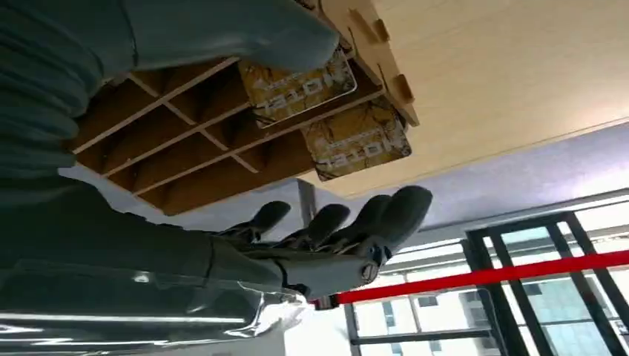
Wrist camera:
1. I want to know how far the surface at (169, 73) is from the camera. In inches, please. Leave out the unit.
8.1
